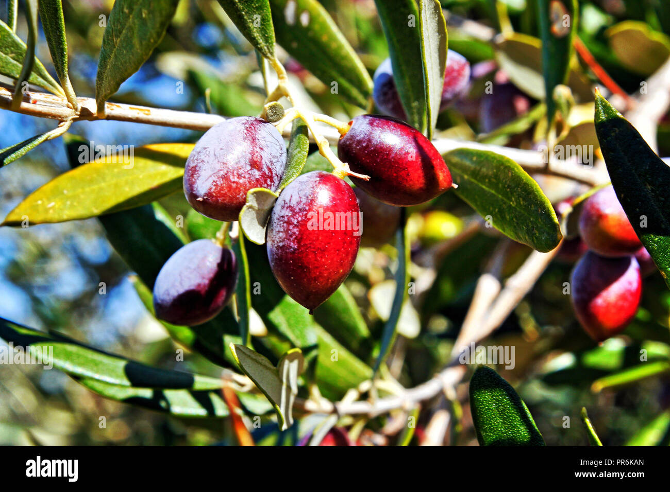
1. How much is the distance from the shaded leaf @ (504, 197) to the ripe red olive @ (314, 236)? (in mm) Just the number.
43
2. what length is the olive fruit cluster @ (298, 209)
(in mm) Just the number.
51
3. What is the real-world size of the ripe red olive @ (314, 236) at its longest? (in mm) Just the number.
22
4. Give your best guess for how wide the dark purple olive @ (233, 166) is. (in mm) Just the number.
18
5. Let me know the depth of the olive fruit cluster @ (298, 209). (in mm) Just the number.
121
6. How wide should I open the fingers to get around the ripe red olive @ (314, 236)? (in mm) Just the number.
15
